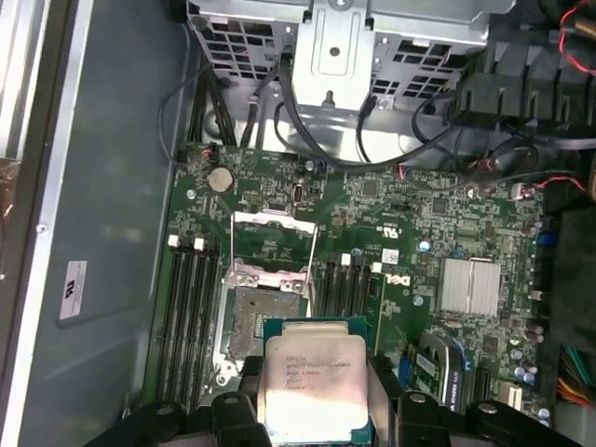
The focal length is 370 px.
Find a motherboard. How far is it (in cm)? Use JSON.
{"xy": [276, 235], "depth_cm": 30.2}
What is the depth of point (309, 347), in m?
0.16
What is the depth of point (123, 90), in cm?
21.0
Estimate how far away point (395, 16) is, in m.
0.23
